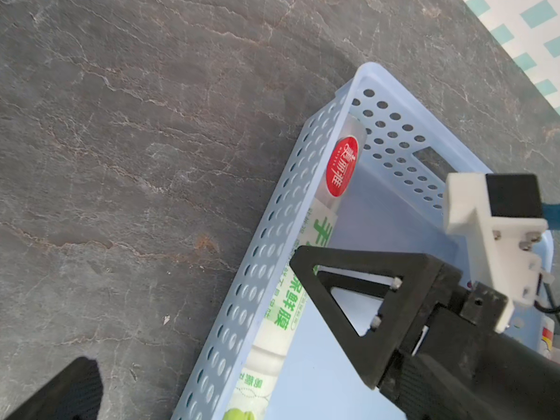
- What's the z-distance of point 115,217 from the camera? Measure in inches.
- 8.4 in
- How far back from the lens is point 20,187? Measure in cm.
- 18.8 cm
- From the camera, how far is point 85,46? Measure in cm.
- 21.5 cm
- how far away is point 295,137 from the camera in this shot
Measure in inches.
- 11.7 in
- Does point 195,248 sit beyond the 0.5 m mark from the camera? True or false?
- false
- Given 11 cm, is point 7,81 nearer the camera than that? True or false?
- false
